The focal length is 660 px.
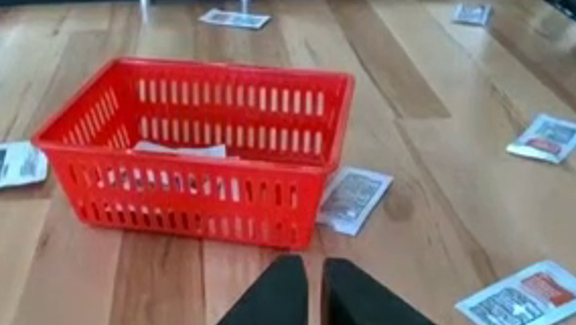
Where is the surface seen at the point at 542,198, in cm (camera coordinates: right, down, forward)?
(14.8, 2.1, 38.8)

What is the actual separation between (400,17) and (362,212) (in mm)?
350

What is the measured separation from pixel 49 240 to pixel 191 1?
42.2 centimetres

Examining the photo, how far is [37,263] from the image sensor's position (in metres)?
0.33

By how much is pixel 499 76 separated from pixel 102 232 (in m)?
0.35

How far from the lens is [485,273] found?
1.079 ft

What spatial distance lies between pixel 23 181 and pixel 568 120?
0.37 meters

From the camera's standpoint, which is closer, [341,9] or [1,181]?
[1,181]

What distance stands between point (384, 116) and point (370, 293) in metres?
0.39

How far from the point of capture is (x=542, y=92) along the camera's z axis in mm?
513

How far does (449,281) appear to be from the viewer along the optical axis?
0.32 m

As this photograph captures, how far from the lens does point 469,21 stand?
0.65m

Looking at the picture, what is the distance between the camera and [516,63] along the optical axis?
22.10 inches

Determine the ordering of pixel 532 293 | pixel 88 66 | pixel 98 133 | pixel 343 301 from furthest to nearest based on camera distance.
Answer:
pixel 88 66
pixel 98 133
pixel 532 293
pixel 343 301

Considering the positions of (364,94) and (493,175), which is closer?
(493,175)

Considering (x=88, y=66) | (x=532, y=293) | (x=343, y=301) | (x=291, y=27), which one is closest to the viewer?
(x=343, y=301)

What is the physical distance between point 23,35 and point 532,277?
0.51 m

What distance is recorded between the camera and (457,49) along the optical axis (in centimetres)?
58.9

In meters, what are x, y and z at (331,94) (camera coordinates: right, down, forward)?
(0.025, -0.039, 0.381)

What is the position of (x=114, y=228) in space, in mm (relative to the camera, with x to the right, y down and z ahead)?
(-96, 36, 358)

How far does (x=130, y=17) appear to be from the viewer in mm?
671

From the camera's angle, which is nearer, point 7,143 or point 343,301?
point 343,301

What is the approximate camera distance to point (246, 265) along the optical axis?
332 millimetres
